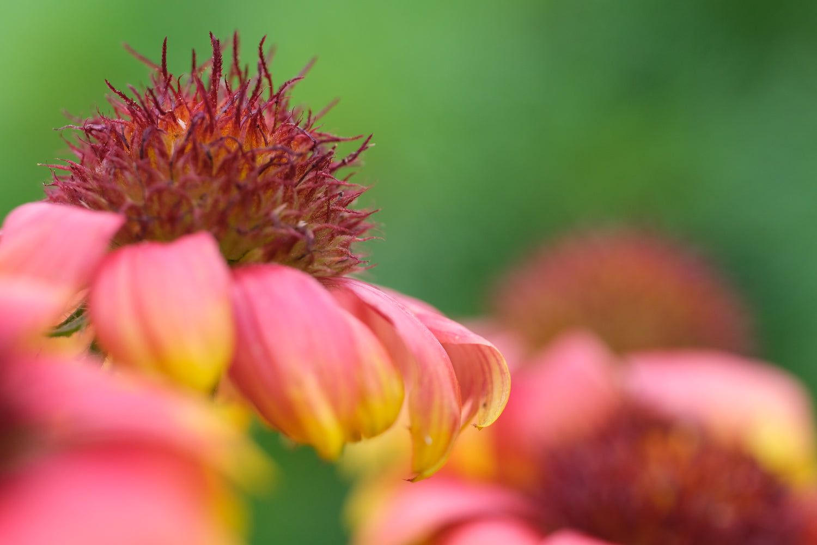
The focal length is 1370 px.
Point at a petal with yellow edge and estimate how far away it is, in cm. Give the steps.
Location: (413, 369)
Edge pixels: (369, 284), (449, 453)
Span in pixels = √((449 − 369)² + (453 − 284)²) = 187 px
Physical span ≈ 1.5 cm
Distance from the camera = focal length × physical span / span in pixels = 1370 × 1.5 / 187 = 11.0 cm
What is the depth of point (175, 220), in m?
0.112
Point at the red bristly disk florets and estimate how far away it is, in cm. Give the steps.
Location: (220, 169)
Edge pixels: (73, 127), (372, 211)
Span in pixels = √((372 − 73)² + (211 − 127)²) = 311 px
Physical span ≈ 2.7 cm
Distance from the camera = focal length × physical span / span in pixels = 1370 × 2.7 / 311 = 11.9 cm
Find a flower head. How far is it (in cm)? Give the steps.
Location: (253, 268)
Edge pixels: (81, 125), (457, 431)
Span in pixels = √((457 − 81)² + (431 − 125)²) = 485 px
Physical span ≈ 4.0 cm
Distance from the camera = focal length × physical span / span in pixels = 1370 × 4.0 / 485 = 11.3 cm
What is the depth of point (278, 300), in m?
0.105
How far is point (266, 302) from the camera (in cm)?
10.5
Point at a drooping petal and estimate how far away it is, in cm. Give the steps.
Location: (122, 415)
Edge pixels: (0, 378), (262, 456)
Span in pixels = √((262 − 0)² + (456 − 378)²) = 273 px
Physical span ≈ 2.4 cm
Distance from the camera = focal length × physical span / span in pixels = 1370 × 2.4 / 273 = 12.0 cm
